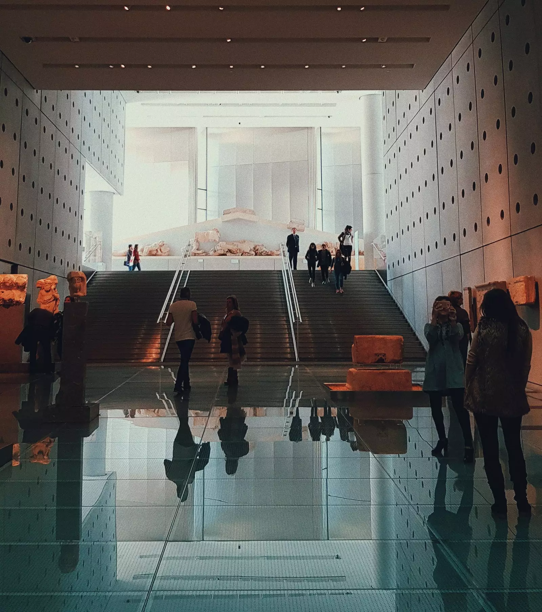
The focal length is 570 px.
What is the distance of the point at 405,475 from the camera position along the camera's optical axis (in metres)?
4.34

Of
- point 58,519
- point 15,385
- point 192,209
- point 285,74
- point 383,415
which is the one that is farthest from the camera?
point 192,209

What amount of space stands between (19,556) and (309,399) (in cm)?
568

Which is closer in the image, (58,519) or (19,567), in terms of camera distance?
(19,567)

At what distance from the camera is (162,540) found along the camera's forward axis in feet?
10.1

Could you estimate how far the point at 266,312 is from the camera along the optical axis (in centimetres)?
1739

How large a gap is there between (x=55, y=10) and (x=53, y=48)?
6.06ft

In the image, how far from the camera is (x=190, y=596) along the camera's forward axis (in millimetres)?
2475

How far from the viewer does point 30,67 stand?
14594 mm

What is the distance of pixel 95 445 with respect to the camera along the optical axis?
17.5ft

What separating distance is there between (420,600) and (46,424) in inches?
196

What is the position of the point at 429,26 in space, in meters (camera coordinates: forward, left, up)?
(12.60, -3.51, 6.18)

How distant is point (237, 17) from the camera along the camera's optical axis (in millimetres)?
12172

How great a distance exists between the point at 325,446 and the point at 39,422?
329 centimetres

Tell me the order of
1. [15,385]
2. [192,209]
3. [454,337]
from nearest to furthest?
[454,337] < [15,385] < [192,209]

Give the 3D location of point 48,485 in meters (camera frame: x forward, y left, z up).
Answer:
(4.07, 1.59, -1.29)

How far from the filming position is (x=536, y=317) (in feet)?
31.9

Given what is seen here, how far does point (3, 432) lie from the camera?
5895 mm

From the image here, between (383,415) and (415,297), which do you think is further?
(415,297)

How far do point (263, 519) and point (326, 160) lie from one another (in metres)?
38.0

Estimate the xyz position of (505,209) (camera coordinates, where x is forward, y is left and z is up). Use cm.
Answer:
(1083, -446, 183)

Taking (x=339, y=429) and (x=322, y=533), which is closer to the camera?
(x=322, y=533)

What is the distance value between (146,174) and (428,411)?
35.2 meters
